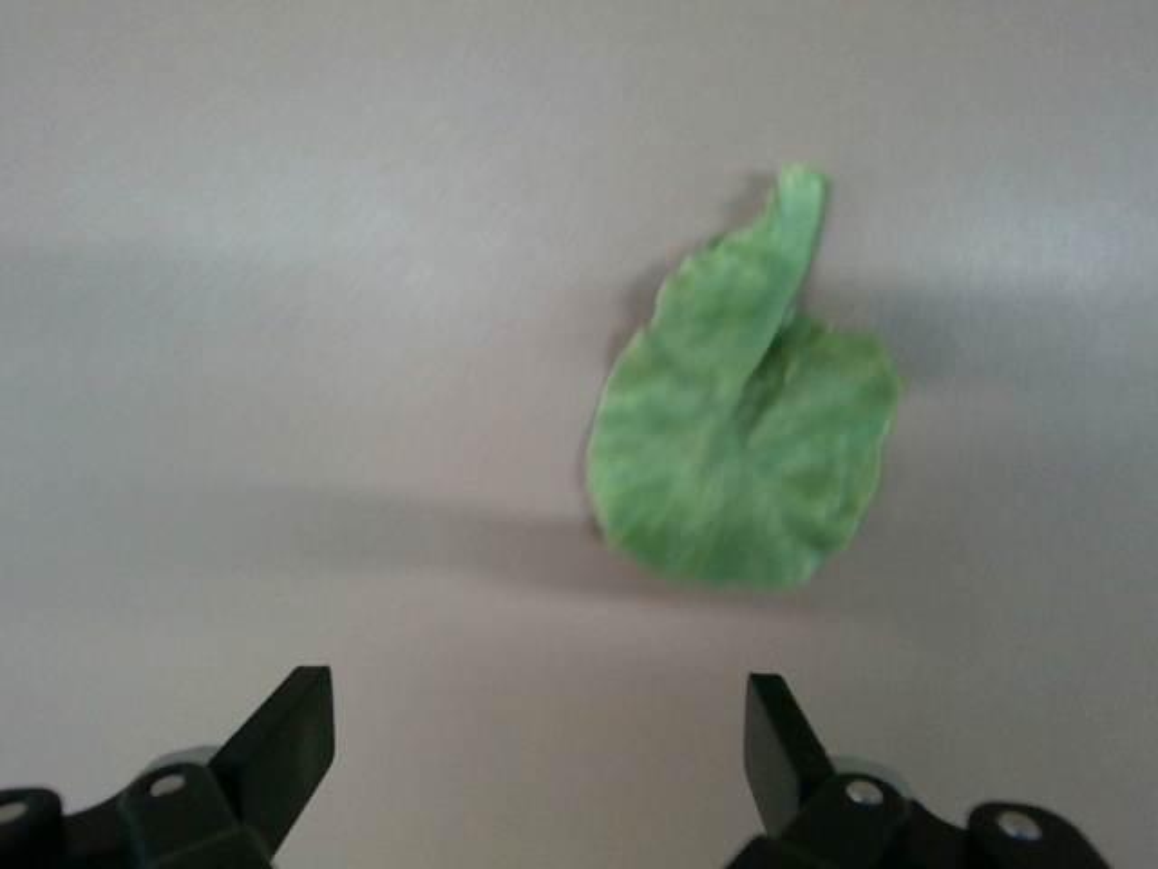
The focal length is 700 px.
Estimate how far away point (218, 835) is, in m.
0.09
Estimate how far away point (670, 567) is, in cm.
26.6
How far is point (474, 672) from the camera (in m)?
0.28
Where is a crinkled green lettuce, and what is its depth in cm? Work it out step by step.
Location: (746, 415)
Edges: (701, 581), (810, 169)
Size in pixels = √((810 - 701)² + (581 - 169)²) = 426 px
Actual size ≈ 15.0 cm
Distance = focal length × actual size / size in pixels = 700 × 15.0 / 426 = 24.6 cm
